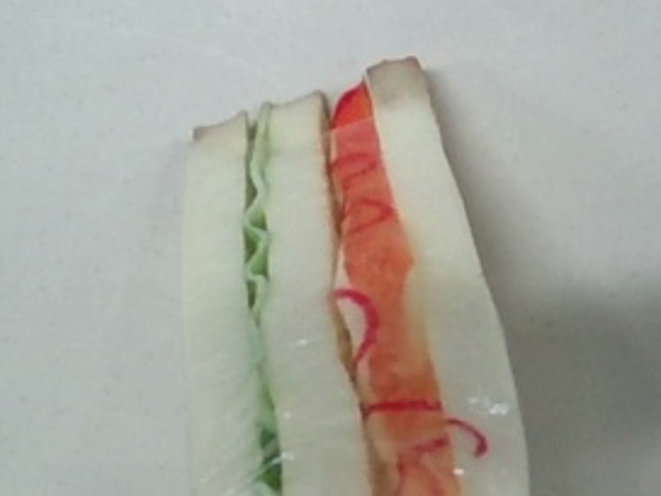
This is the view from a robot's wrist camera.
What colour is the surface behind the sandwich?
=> Light grey
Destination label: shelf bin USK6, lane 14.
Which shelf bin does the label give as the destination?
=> The label gives shelf bin USK6.
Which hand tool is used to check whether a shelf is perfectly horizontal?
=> A spirit level
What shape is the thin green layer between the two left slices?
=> Wavy, like a ruffle
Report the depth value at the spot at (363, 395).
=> 14.3 centimetres
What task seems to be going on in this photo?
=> No action is clearly under way, though the sandwich may be about to be picked up.
